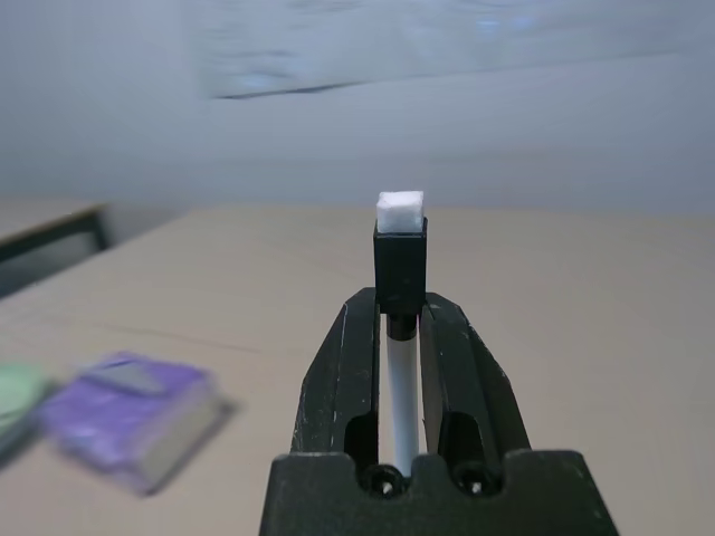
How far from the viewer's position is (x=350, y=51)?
1.270 meters

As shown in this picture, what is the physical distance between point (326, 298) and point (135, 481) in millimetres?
357

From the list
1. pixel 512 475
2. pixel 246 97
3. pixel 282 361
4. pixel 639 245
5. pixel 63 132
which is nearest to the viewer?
pixel 512 475

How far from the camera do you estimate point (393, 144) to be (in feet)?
4.452

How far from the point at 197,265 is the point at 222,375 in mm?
393

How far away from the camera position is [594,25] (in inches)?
41.78

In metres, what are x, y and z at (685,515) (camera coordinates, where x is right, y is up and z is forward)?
(0.230, -0.173, 0.302)

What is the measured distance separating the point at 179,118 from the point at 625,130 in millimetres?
1416

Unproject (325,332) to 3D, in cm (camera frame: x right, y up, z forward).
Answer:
(-3.6, -8.4, 56.7)

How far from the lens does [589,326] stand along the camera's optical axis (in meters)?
0.521

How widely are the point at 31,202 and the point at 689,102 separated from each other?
2075 mm

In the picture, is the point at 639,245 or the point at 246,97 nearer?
the point at 639,245

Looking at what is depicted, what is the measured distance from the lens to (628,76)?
1084 mm

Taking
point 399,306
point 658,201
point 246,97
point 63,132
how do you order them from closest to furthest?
1. point 399,306
2. point 658,201
3. point 246,97
4. point 63,132

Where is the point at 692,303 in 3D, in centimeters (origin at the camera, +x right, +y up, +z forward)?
(42.5, -4.6, 54.7)

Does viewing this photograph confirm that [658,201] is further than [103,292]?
Yes

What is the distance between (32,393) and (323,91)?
3.765 ft

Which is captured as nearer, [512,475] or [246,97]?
[512,475]

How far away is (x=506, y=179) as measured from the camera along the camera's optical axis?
1296 mm

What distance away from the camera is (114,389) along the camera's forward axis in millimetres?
386

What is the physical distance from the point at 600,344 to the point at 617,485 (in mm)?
196

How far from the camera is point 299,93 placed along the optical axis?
4.515 feet

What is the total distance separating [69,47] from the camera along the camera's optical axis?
1575 mm
